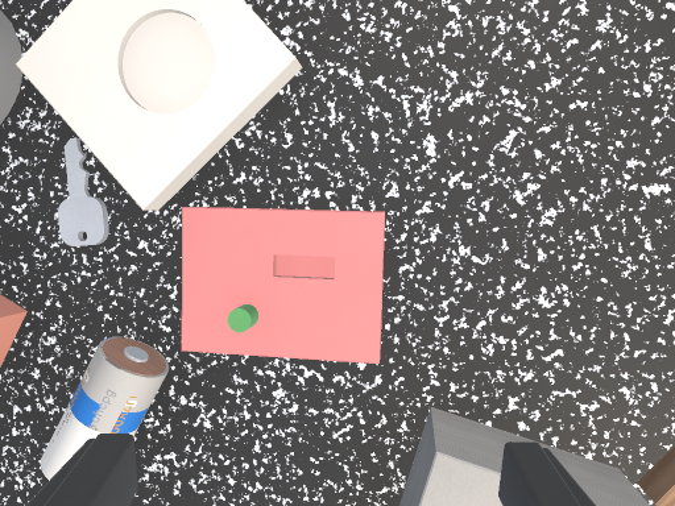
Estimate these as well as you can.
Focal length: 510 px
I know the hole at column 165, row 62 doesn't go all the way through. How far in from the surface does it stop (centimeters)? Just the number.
0.3

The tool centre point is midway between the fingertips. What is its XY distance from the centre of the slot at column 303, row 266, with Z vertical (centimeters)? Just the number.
3.8

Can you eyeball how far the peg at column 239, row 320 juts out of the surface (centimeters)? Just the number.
0.9

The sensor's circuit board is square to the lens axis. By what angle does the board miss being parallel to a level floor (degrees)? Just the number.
9

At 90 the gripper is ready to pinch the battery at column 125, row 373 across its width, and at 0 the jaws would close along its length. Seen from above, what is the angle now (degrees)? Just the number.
62

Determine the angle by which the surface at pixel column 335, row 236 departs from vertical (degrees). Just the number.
90

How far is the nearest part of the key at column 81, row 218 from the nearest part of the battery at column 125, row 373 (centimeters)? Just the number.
3.6

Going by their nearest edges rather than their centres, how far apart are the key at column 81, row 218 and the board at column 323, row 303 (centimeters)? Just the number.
3.4

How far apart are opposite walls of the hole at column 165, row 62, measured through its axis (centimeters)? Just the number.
3.6

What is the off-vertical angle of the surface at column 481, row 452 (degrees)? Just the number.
0

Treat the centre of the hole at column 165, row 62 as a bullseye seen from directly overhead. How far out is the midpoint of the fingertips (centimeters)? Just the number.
12.4

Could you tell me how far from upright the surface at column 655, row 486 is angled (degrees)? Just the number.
0

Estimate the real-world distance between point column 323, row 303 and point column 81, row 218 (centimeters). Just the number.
10.0

